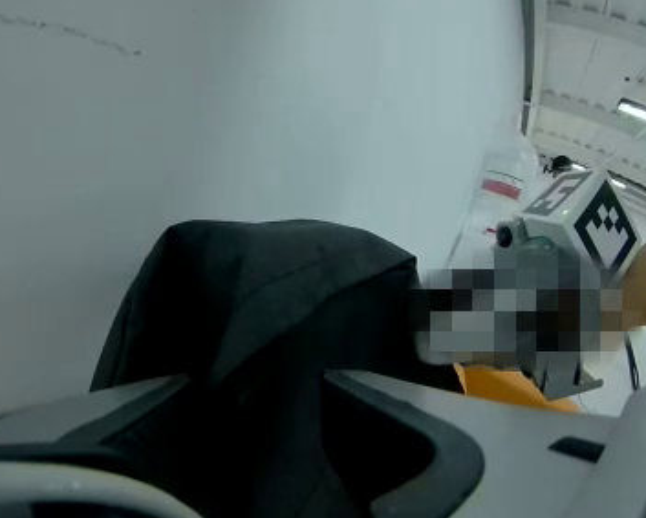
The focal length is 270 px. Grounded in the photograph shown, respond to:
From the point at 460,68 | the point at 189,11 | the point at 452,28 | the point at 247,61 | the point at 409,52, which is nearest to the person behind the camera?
the point at 189,11

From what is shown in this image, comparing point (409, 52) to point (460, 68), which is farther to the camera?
point (460, 68)

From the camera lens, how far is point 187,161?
183 millimetres

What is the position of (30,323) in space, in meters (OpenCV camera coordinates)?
(-0.201, 0.051, 0.124)

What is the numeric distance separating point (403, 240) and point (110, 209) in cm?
62.6

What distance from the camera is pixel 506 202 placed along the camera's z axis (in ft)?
4.09

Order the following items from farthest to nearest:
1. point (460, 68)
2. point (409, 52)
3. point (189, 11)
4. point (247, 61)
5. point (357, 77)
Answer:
point (460, 68) > point (409, 52) > point (357, 77) > point (247, 61) > point (189, 11)

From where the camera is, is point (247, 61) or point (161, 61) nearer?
point (161, 61)

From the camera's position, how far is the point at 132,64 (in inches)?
4.76

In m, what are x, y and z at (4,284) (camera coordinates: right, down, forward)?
(-0.199, 0.021, 0.102)

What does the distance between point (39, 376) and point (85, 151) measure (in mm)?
186

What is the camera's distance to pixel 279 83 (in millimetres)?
221

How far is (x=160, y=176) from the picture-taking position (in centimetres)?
17.0

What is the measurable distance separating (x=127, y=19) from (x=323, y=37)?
196mm

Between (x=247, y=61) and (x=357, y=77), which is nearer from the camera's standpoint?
(x=247, y=61)

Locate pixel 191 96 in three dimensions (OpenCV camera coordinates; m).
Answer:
(-0.089, -0.118, 0.162)

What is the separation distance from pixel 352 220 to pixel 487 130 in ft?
3.88

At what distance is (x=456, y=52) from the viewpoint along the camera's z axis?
565 millimetres

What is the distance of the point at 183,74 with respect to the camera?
0.495ft

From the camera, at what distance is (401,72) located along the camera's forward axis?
1.271 ft

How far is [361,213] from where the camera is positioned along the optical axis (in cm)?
44.5

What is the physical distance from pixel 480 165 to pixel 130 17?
1515mm

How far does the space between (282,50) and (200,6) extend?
0.285 feet
